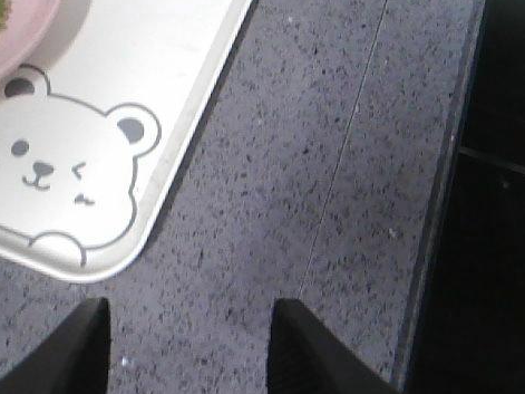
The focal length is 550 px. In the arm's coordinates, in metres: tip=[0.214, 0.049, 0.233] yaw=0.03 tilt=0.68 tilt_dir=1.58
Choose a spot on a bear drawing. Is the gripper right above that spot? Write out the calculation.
Bear drawing: at (45, 163)
Spot straight below the gripper: (178, 359)
Gap right in the image ~ -0.075 m
Gap up in the image ~ 0.100 m
Image right, in the arm's axes = (cos(yaw), sin(yaw)) = (cos(0.03), sin(0.03)) = (1.000, 0.030)
Image up, in the arm's axes = (-sin(yaw), cos(yaw)) = (-0.030, 1.000)
Move = gap right * image right + gap up * image up = -0.075 * (1.000, 0.030) + 0.100 * (-0.030, 1.000) = (-0.078, 0.098) m
Target = tip + move = (0.214, 0.049) + (-0.078, 0.098) = (0.136, 0.147) m
Length of the move = sqrt((-0.078)**2 + 0.098**2) = 0.125 m
Lined up (within 0.02 m)? 0.125 >= 0.02, so no
